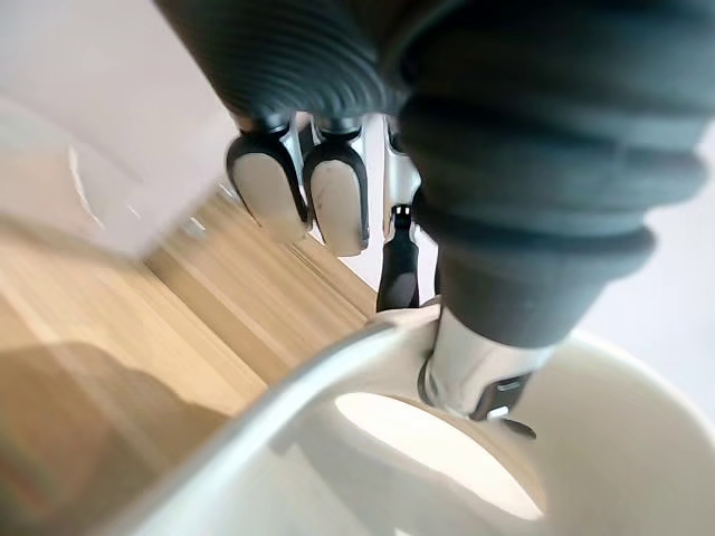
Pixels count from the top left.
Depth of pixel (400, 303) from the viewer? 11.8 centimeters
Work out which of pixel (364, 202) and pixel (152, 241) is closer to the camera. pixel (364, 202)
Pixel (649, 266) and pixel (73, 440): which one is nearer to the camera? pixel (73, 440)
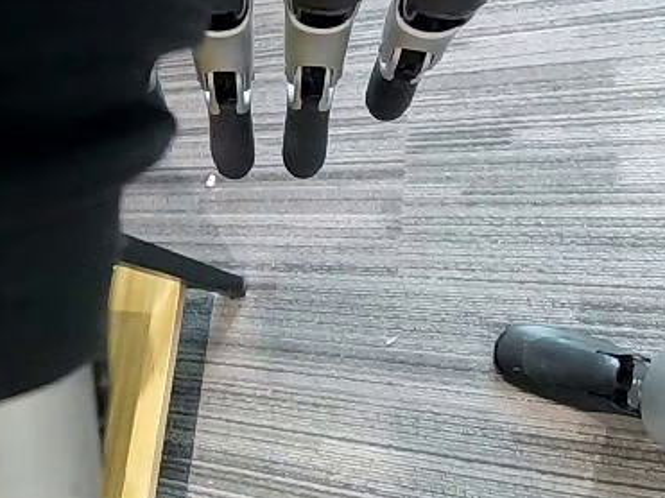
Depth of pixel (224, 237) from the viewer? 67.5 centimeters
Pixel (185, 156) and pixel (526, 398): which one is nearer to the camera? pixel (526, 398)
